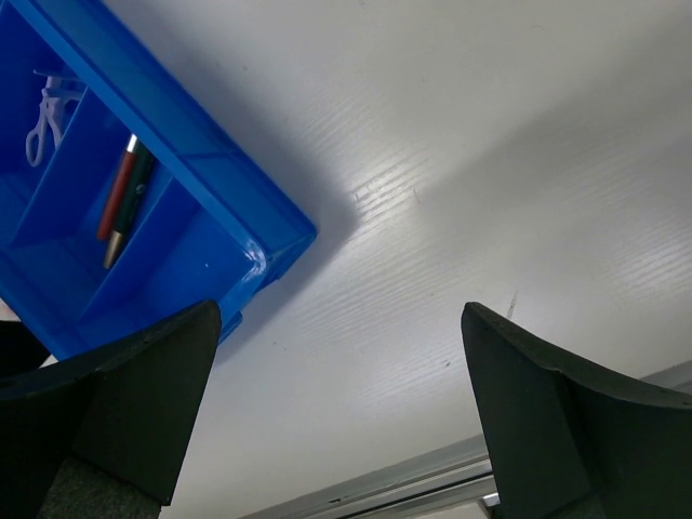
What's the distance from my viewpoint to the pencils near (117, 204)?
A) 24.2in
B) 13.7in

B

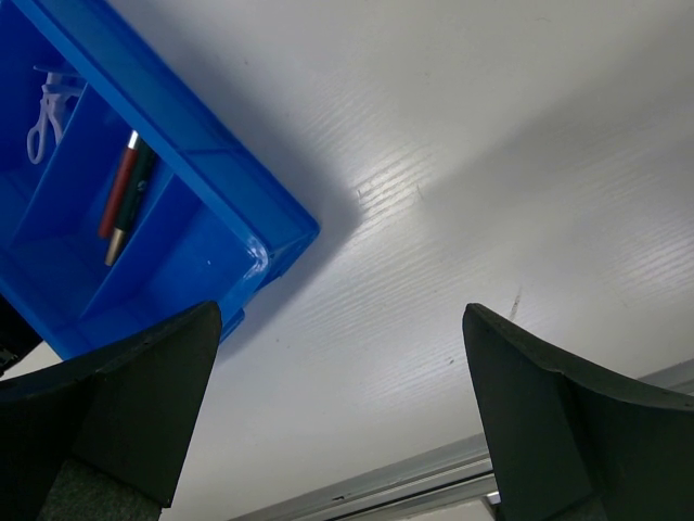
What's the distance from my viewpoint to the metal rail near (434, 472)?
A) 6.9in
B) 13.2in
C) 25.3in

B

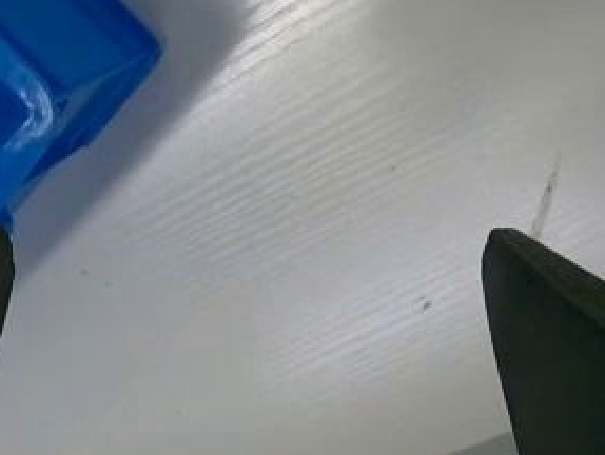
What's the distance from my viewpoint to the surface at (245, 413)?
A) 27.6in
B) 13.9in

B

